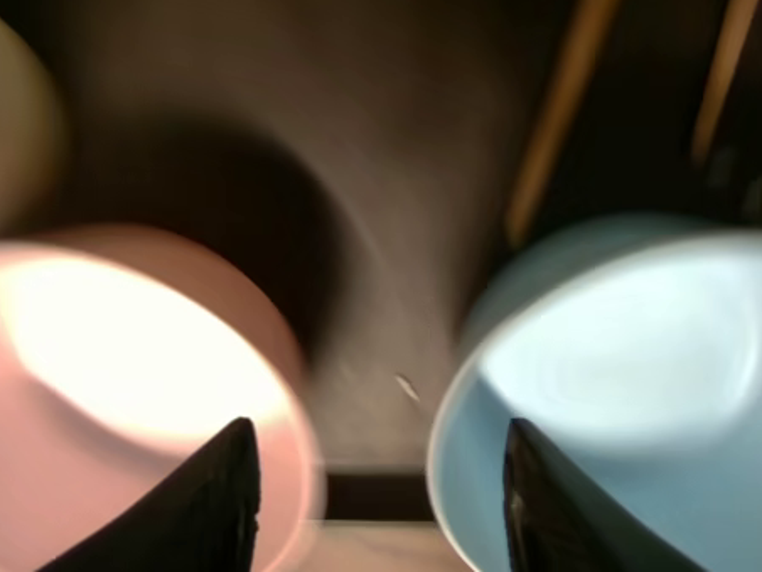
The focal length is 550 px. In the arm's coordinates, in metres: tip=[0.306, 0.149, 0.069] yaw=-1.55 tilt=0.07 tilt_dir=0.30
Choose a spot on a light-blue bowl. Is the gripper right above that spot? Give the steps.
Light-blue bowl: at (649, 353)
Where the gripper would land: (380, 289)
Offset right in the image ~ 0.083 m
Offset up in the image ~ -0.018 m
Image right, in the arm's axes = (cos(yaw), sin(yaw)) = (cos(-1.55), sin(-1.55)) = (0.021, -1.000)
Image up, in the arm's axes = (-sin(yaw), cos(yaw)) = (1.000, 0.021)
Move = offset right * image right + offset up * image up = 0.083 * (0.021, -1.000) + (-0.018) * (1.000, 0.021) = (-0.016, -0.083) m
New position = tip + move = (0.306, 0.149) + (-0.016, -0.083) = (0.290, 0.066) m
Distance to move = sqrt((-0.016)**2 + (-0.083)**2) = 0.085 m
Lined up (within 0.02 m)? 0.085 >= 0.02, so no
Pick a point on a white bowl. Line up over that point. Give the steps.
White bowl: at (93, 370)
Where the gripper would land: (380, 289)
Offset right in the image ~ -0.097 m
Offset up in the image ~ -0.032 m
Image right, in the arm's axes = (cos(yaw), sin(yaw)) = (cos(-1.55), sin(-1.55)) = (0.021, -1.000)
Image up, in the arm's axes = (-sin(yaw), cos(yaw)) = (1.000, 0.021)
Move = offset right * image right + offset up * image up = -0.097 * (0.021, -1.000) + (-0.032) * (1.000, 0.021) = (-0.034, 0.096) m
New position = tip + move = (0.306, 0.149) + (-0.034, 0.096) = (0.272, 0.245) m
Distance to move = sqrt((-0.034)**2 + 0.096**2) = 0.102 m
Lined up before moving (within 0.02 m)? 0.102 >= 0.02, so no
